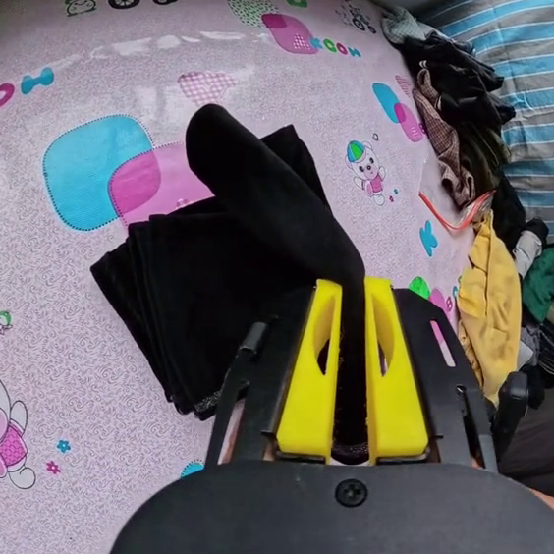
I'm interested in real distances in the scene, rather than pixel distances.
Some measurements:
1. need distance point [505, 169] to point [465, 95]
Approx. 56.6 centimetres.
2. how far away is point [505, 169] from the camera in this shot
Approx. 94.2 centimetres.
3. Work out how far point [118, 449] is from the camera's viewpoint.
Approx. 28.0 centimetres.
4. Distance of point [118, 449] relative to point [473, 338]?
Approx. 88.1 centimetres.
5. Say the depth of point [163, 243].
Approx. 29.7 centimetres.
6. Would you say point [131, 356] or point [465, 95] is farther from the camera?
Point [465, 95].
